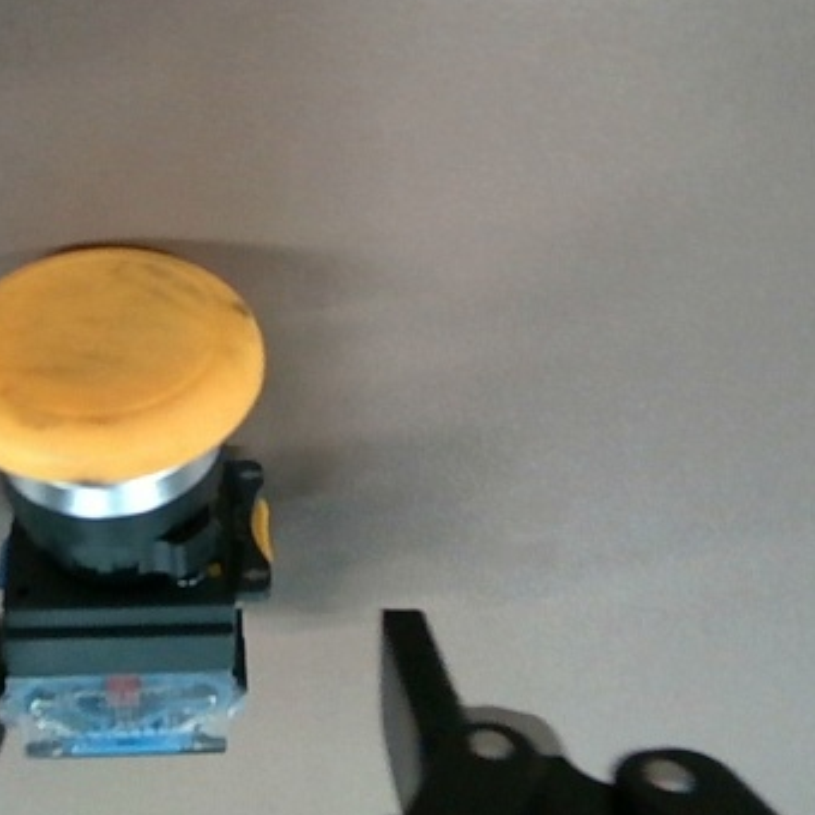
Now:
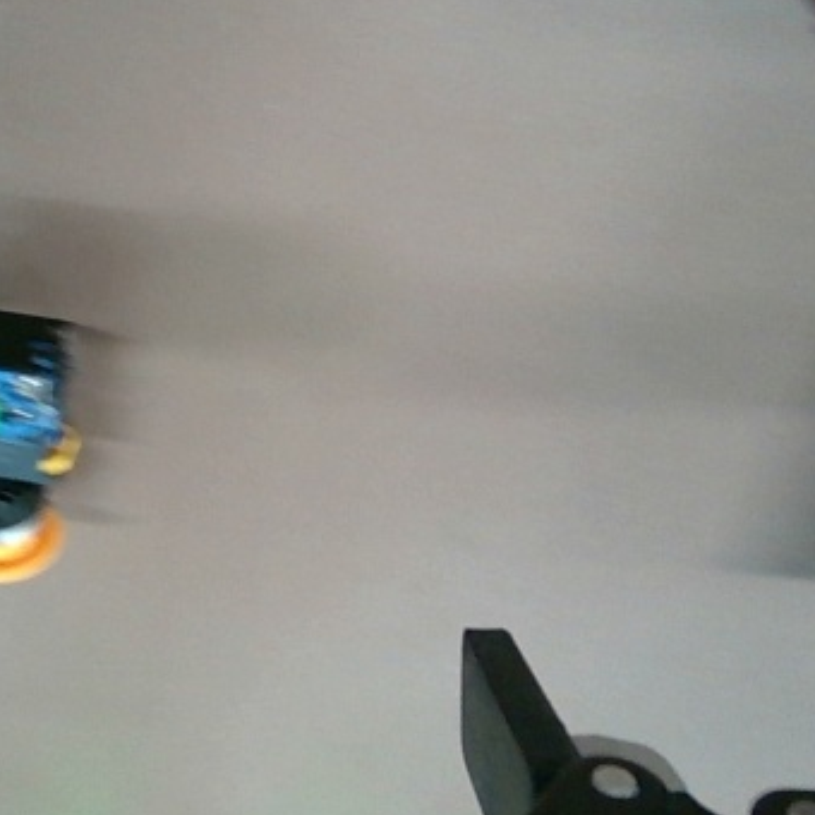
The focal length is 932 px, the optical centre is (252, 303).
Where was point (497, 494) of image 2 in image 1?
[562, 466]
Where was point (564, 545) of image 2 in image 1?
[704, 522]
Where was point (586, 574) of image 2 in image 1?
[751, 559]
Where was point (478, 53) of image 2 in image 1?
out of view
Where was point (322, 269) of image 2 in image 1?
[59, 94]
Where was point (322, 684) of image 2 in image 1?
[346, 803]
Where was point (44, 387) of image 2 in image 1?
out of view
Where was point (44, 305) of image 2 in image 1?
out of view
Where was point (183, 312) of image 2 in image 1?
out of view
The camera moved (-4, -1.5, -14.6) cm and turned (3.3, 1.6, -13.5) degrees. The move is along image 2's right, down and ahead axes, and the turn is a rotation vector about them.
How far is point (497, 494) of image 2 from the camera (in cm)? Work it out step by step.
Match in image 1: (562, 466)
Lens distortion: small
With the camera's turn undone = (562, 466) rotated by (-3.3, -1.6, 13.5) degrees = (485, 585)
Disparity in y = 585 - 494 = 91 px
Pixels from centre = 585 - 303 = 282 px
Depth = (focal length × move down - pixels from centre × move ahead) / disparity = (932 × (-1.5) - 282 × (-14.6)) / 91 = (-1398 - (-4117.2)) / 91 = 2719.2 / 91 = 29.9 cm
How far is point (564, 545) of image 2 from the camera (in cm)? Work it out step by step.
Match in image 1: (704, 522)
Lens distortion: small
With the camera's turn undone = (704, 522) rotated by (-3.3, -1.6, 13.5) degrees = (611, 674)
Disparity in y = 674 - 545 = 129 px
Pixels from centre = 674 - 303 = 371 px
Depth = (focal length × move down - pixels from centre × move ahead) / disparity = (932 × (-1.5) - 371 × (-14.6)) / 129 = (-1398 - (-5416.6)) / 129 = 4018.6 / 129 = 31.2 cm
